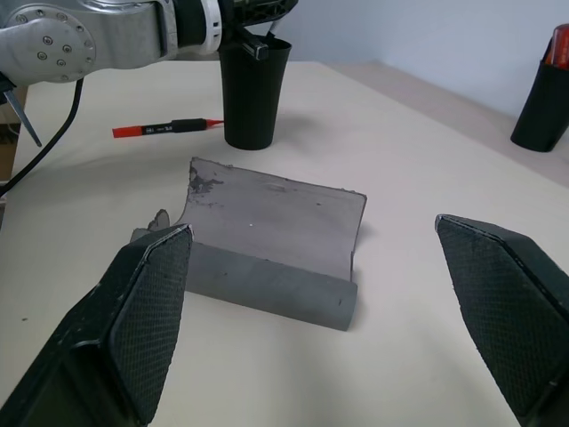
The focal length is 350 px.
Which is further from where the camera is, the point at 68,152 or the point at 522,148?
the point at 522,148

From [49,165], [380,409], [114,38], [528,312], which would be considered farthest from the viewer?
[49,165]

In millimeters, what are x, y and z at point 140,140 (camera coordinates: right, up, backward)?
(-163, 83, -406)

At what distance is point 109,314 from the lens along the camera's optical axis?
0.06 metres

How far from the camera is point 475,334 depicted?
83 mm

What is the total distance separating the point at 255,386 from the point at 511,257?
155 millimetres

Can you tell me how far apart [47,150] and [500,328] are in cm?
39.6

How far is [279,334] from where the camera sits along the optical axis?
0.22 meters

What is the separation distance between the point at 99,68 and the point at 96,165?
107mm

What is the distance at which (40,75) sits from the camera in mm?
258

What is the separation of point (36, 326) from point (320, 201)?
0.21 metres

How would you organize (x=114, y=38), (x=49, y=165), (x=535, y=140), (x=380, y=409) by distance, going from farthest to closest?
(x=535, y=140)
(x=49, y=165)
(x=114, y=38)
(x=380, y=409)

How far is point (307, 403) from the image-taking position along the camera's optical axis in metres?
0.18

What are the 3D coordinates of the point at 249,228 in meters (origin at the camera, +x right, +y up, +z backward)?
(-0.027, -0.013, -0.293)

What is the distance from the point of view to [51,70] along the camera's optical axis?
0.848ft

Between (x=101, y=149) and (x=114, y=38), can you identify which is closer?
(x=114, y=38)

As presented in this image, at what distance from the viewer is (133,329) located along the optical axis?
0.06m

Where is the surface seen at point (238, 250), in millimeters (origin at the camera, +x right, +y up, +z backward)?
(-33, -29, -269)

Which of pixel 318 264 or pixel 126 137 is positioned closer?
pixel 318 264

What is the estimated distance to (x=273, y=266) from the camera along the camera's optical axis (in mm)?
220

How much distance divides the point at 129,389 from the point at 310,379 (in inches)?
6.00

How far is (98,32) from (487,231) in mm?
288

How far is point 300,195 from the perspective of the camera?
283 mm
